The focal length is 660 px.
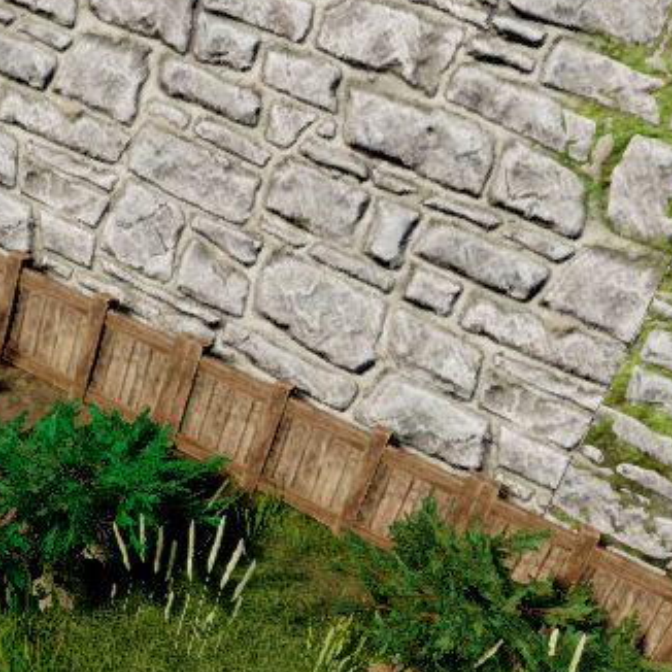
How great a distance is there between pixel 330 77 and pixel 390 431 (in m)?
3.14

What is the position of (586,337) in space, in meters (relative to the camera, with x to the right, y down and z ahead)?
(2.13, 0.01, 5.29)

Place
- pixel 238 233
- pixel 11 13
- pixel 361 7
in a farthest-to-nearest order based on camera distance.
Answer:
pixel 11 13
pixel 238 233
pixel 361 7

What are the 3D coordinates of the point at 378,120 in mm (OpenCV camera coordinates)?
(397, -1834, 5605)

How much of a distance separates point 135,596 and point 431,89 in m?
4.49

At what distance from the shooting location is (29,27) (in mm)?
6688

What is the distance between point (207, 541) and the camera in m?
5.21

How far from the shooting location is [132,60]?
20.8ft

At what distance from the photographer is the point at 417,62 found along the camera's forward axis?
5.39 metres

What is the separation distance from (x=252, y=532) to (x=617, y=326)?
3.62 meters

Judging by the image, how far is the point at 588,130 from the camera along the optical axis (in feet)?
16.4

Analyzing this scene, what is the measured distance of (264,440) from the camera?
20.8 ft

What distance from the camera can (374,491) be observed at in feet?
20.0

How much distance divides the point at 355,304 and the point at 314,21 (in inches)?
95.5

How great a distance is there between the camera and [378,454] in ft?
19.5

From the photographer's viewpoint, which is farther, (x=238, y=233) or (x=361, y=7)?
(x=238, y=233)

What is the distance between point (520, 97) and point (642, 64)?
0.95 meters

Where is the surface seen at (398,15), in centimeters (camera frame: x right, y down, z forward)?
(55, -263, 537)

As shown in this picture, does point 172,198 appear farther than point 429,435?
Yes

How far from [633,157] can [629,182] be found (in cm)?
19

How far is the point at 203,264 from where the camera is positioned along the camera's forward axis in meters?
6.51

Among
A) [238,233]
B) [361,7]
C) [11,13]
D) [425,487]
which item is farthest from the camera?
[11,13]

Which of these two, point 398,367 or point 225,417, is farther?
point 225,417
